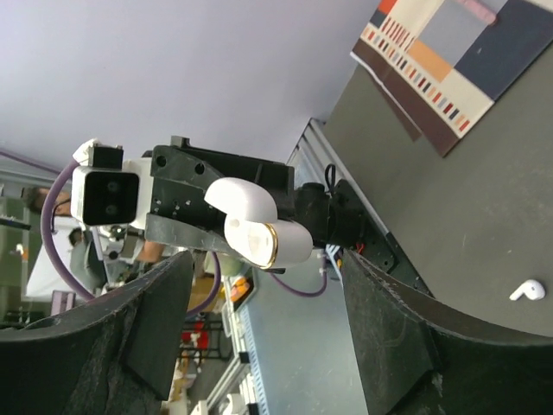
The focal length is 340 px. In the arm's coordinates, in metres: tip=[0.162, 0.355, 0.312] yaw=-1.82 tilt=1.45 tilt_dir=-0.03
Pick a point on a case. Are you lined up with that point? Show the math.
Case: pixel (259, 229)
Where the gripper would land if lowered straight down: right of the picture
Offset right in the picture ≈ -0.007 m
Offset up in the picture ≈ 0.015 m
Picture right, in the arm's axes = (cos(yaw), sin(yaw)) = (cos(-1.82), sin(-1.82)) = (-0.247, -0.969)
Picture up, in the arm's axes = (-sin(yaw), cos(yaw)) = (0.969, -0.247)
Move = offset right * picture right + offset up * picture up = -0.007 * (-0.247, -0.969) + 0.015 * (0.969, -0.247) = (0.016, 0.003) m
New position = tip + move = (0.162, 0.355) + (0.016, 0.003) = (0.178, 0.358) m
Distance to move = sqrt(0.016^2 + 0.003^2) = 0.016 m
Lined up (within 0.02 m)? 0.016 < 0.02, so yes
